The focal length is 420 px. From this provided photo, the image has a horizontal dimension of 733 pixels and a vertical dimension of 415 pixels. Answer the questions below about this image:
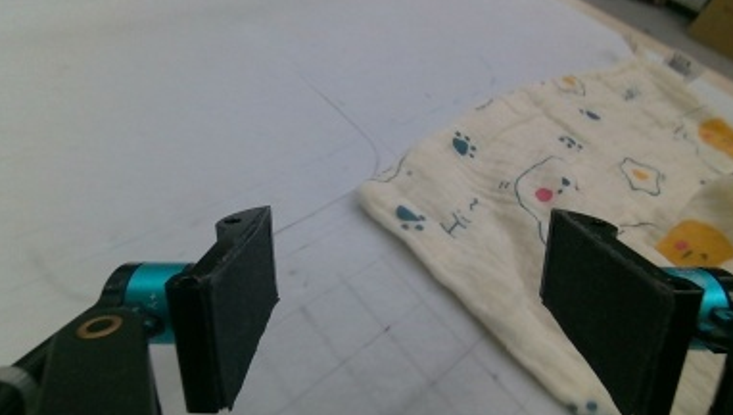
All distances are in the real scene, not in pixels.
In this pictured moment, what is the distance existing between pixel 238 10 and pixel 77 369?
0.275 metres

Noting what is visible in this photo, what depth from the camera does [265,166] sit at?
0.189 meters

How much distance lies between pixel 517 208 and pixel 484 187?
0.062 feet

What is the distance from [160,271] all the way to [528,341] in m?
0.133

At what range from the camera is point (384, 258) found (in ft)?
0.552

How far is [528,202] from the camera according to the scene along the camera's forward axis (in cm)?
20.8

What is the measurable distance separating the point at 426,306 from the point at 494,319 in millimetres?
27

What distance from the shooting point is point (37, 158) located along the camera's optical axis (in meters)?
0.167

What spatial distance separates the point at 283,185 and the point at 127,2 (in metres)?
0.176

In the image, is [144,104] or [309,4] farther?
[309,4]

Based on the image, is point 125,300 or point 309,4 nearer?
point 125,300

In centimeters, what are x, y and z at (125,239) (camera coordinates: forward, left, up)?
(15.1, 8.8, -1.2)

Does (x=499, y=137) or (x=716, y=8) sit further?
(x=716, y=8)

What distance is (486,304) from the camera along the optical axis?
163 millimetres

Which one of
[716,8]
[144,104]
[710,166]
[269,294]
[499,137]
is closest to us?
[269,294]

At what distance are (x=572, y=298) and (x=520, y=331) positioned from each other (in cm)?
7.2

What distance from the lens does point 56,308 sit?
13.0cm

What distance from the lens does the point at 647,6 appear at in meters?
2.668

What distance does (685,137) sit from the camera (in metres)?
0.287

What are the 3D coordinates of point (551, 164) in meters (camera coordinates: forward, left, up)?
(0.234, -0.104, 0.024)

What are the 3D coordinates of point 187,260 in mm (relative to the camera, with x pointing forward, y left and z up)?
(151, 65, -19)

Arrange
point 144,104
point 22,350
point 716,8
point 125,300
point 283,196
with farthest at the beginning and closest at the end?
point 716,8
point 144,104
point 283,196
point 22,350
point 125,300

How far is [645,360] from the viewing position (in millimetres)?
70
